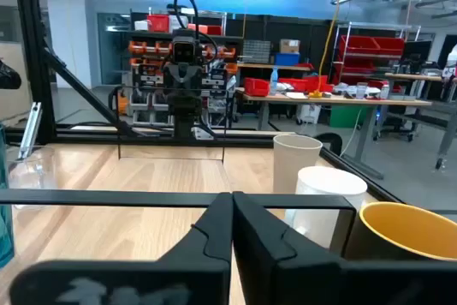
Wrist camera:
<question>Consider the dark mug. Is the beige cup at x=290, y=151 to its right or its left in the image?
A) right
B) left</question>
<answer>B</answer>
<question>For the gripper to back away from the dark mug, is the correct image-space direction up or down?
A) down
B) up</question>
<answer>B</answer>
<question>If the robot picked up the dark mug and carried it to the beige cup, would that object end up farther from the camera or closer to it than where it started?
A) closer
B) farther</question>
<answer>B</answer>
